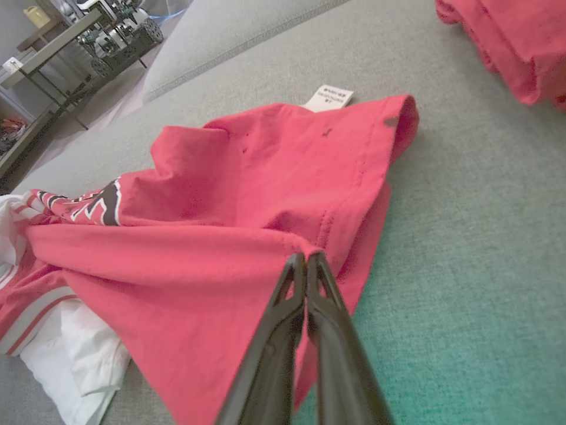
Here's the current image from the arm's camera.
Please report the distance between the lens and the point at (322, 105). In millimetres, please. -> 205 mm.
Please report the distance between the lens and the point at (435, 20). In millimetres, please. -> 214 mm.
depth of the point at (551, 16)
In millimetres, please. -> Roughly 108 mm.
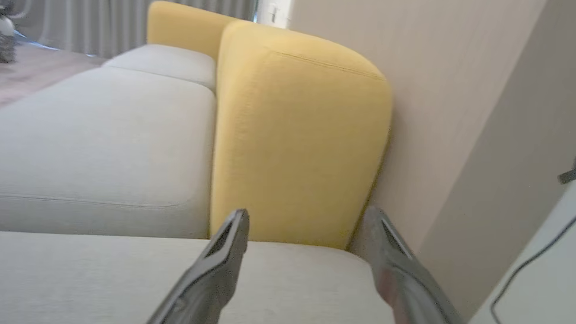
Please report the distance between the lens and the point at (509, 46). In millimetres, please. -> 366 mm.
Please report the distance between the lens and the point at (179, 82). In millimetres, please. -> 1319 mm.
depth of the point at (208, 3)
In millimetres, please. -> Roughly 3144 mm.
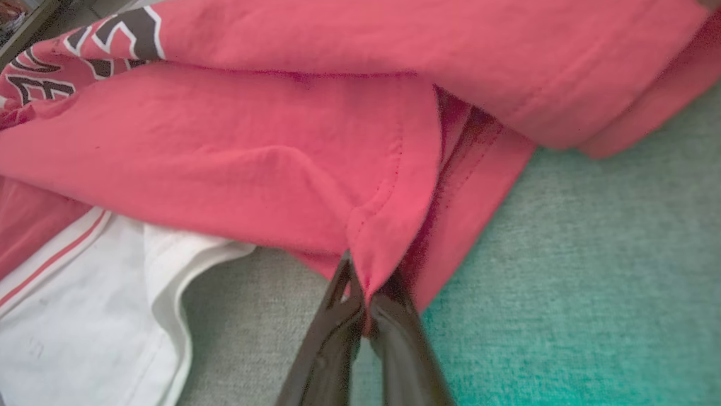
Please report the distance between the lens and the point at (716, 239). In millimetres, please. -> 85 mm.
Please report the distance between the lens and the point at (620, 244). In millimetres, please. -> 92 mm.
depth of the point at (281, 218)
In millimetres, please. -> Roughly 113 mm.
